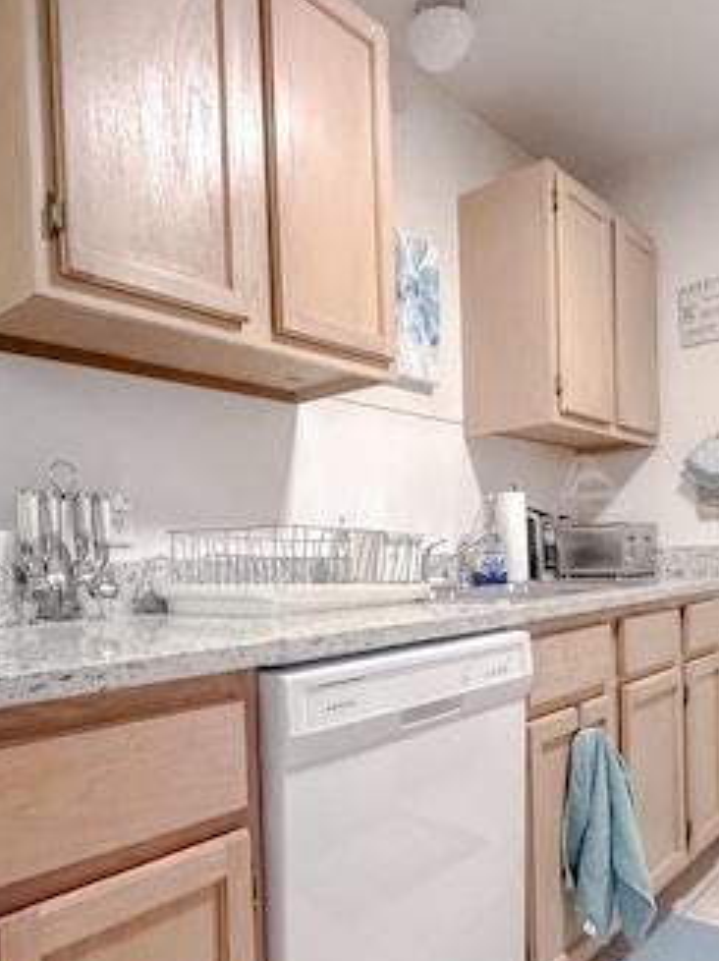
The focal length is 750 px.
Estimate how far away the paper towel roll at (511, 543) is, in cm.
227.7
